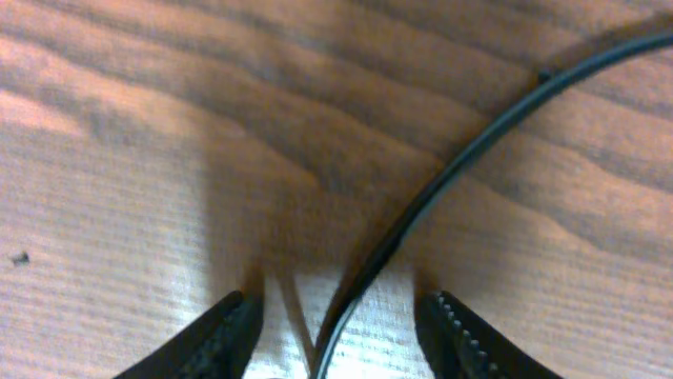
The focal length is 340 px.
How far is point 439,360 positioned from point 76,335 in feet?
0.337

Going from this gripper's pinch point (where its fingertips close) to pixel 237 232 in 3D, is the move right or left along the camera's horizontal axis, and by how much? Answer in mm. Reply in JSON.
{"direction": "left", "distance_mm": 26}

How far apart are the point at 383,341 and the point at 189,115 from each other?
0.269 ft

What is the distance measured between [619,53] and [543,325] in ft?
0.248

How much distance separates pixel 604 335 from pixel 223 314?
10.9 centimetres

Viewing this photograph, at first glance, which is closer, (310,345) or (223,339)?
(223,339)

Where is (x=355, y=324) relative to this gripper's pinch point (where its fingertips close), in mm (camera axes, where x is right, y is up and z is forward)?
(6, -5, 3)

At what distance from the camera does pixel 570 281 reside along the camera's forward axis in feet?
0.316

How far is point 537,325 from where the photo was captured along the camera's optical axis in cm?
9.9

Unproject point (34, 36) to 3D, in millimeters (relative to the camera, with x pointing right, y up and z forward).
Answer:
(-73, 37, 81)

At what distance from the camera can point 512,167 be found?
8.9cm

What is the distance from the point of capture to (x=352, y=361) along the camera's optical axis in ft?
0.332

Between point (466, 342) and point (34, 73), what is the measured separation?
0.118 meters

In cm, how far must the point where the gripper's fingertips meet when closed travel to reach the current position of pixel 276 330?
1.9

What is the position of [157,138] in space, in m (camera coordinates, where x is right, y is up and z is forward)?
(-0.046, 0.013, 0.087)

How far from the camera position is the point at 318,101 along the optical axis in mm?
85

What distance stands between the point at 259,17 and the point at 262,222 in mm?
51

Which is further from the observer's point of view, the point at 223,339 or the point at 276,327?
the point at 276,327

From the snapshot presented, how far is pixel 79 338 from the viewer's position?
0.324 ft

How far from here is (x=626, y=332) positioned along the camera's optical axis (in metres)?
0.100

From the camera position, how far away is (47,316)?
0.318 ft

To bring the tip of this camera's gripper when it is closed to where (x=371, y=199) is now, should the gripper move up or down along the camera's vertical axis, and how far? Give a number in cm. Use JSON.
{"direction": "up", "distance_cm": 3.1}

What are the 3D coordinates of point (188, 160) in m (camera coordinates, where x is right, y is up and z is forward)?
(-0.039, 0.008, 0.088)

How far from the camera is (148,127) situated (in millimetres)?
86
